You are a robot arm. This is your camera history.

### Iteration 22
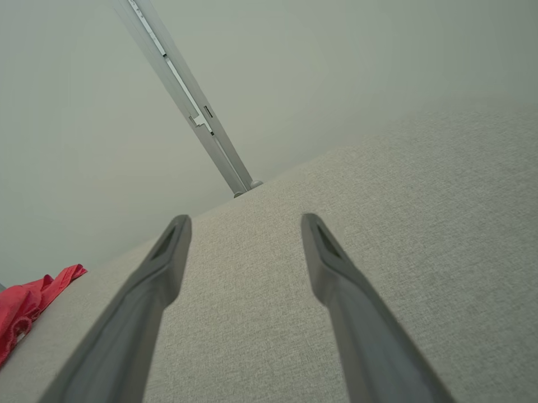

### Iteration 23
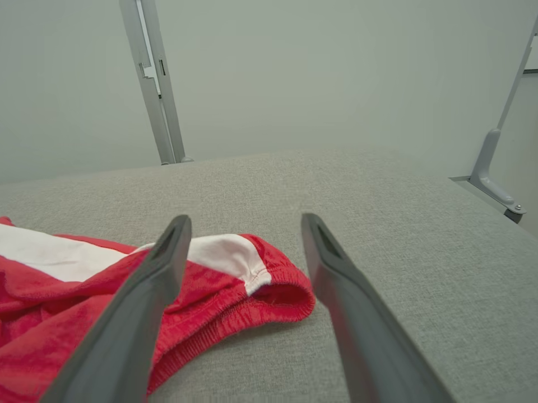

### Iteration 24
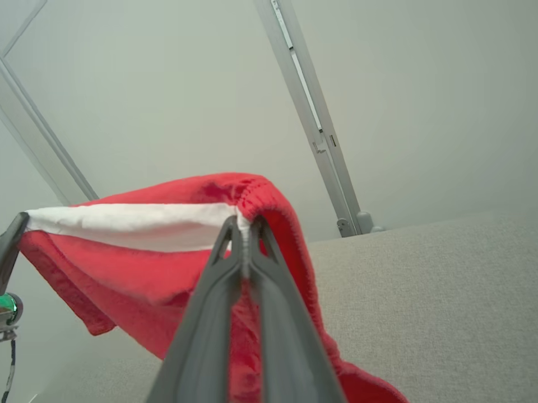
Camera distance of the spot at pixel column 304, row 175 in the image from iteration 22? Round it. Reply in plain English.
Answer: Somewhere near 46 cm.
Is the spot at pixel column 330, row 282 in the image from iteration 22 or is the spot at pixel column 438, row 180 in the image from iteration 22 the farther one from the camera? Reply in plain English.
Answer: The spot at pixel column 438, row 180 in the image from iteration 22.
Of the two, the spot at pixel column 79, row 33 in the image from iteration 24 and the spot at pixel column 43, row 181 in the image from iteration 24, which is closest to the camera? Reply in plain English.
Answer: The spot at pixel column 79, row 33 in the image from iteration 24, it seems.
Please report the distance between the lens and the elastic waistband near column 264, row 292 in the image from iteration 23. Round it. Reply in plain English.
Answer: Maybe 20 cm.
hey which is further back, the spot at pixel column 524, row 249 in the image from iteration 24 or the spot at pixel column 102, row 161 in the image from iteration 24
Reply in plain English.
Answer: the spot at pixel column 102, row 161 in the image from iteration 24
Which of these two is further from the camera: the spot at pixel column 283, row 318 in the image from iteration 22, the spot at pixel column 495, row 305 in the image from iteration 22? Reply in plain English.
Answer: Farther: the spot at pixel column 283, row 318 in the image from iteration 22
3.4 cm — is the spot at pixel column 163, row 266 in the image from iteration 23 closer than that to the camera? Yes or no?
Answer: no
